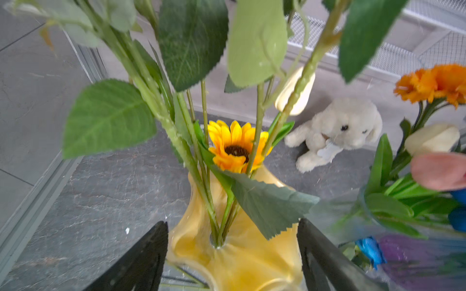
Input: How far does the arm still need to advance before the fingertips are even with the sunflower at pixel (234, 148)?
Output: 83 millimetres or so.
